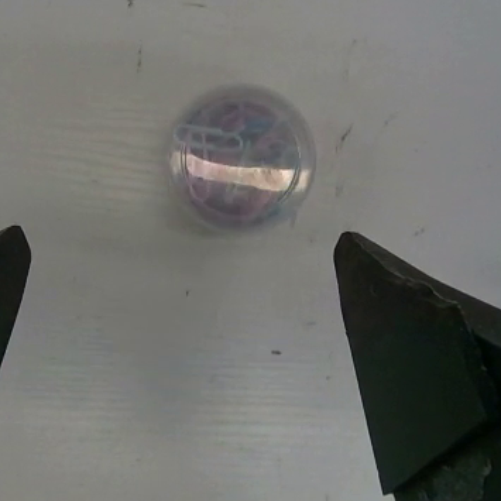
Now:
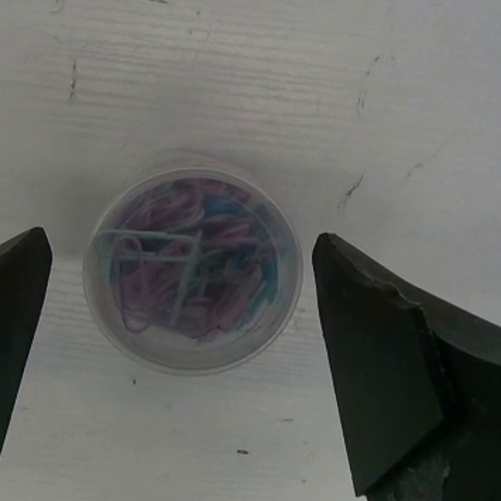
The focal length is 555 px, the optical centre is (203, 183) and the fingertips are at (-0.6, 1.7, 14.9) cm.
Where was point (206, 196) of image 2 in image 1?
[247, 117]
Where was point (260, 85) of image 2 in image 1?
[273, 63]
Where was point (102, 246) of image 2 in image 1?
[176, 137]
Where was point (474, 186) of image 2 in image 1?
[435, 133]
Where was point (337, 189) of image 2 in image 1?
[334, 136]
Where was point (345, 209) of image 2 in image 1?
[341, 150]
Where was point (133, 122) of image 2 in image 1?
[183, 89]
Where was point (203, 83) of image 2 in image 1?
[233, 62]
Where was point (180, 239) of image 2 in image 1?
[231, 135]
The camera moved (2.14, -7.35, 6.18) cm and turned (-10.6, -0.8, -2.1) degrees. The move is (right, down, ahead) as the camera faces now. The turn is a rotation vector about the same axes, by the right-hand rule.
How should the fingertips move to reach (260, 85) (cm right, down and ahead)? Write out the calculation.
Same point in image 1: (273, 63)
Lens distortion: small
Without the rotation = (273, 63) rotated by (10.6, 0.8, 2.1) degrees = (292, -48)
Shift in y = -48 − 85 = -133 px
Pixels from centre = -48 − 183 = -231 px
Depth = (focal length × move down − pixels from centre × move ahead) ÷ shift = (555 × (-7.35) − (-231) × 6.18) ÷ (-133) = (-4079.25 − (-1427.58)) ÷ (-133) = -2651.67 ÷ (-133) = 19.9 cm
Right of the camera = (x − centre x) × depth ÷ focal length = (260 − 203) × 19.9 ÷ 555 = 2.0 cm
Down from the camera = (y − centre y) × depth ÷ focal length = (85 − 183) × 19.9 ÷ 555 = -3.5 cm
From the fingertips = (right, down, depth) − fingertips = (2.0, -3.5, 19.9) − (-0.6, 1.7, 14.9) = (2.6, -5.2, 5.0) cm
Between the fingers? no
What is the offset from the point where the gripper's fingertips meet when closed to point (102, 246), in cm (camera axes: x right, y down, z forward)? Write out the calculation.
Same point in image 1: (176, 137)
Lens distortion: small
Without the rotation = (176, 137) rotated by (10.6, 0.8, 2.1) degrees = (187, 30)
Shift in y = 30 − 246 = -216 px
Pixels from centre = 30 − 183 = -153 px
Depth = (focal length × move down − pixels from centre × move ahead) ÷ shift = (555 × (-7.35) − (-153) × 6.18) ÷ (-216) = (-4079.25 − (-945.54)) ÷ (-216) = -3133.71 ÷ (-216) = 14.5 cm
Right of the camera = (x − centre x) × depth ÷ focal length = (102 − 203) × 14.5 ÷ 555 = -2.6 cm
Down from the camera = (y − centre y) × depth ÷ focal length = (246 − 183) × 14.5 ÷ 555 = 1.6 cm
From the fingertips = (right, down, depth) − fingertips = (-2.6, 1.6, 14.5) − (-0.6, 1.7, 14.9) = (-2.0, -0.1, -0.4) cm
Between the fingers? maybe
